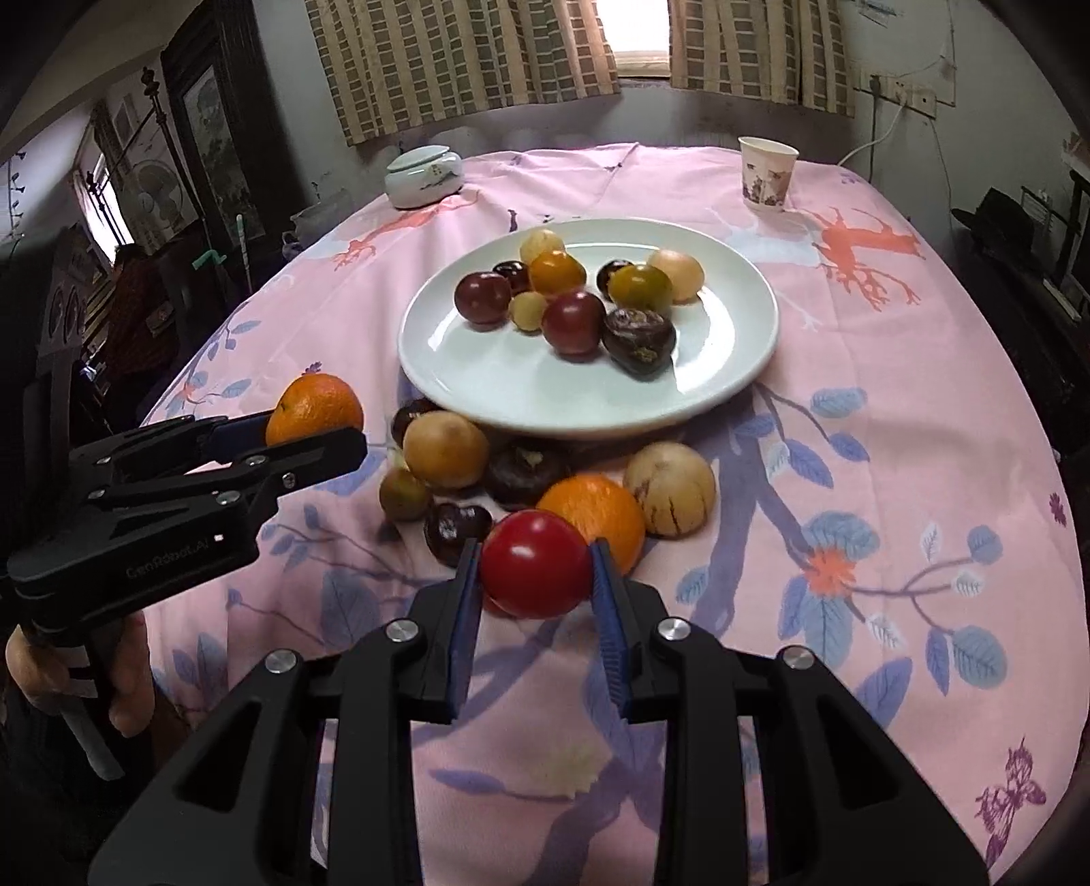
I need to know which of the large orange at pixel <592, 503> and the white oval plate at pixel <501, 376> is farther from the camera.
white oval plate
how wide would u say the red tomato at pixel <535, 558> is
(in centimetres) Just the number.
3.0
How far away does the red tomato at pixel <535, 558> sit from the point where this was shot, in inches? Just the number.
4.2
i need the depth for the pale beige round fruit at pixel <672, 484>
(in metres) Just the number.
0.167
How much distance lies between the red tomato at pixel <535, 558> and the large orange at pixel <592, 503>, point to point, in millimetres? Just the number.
56
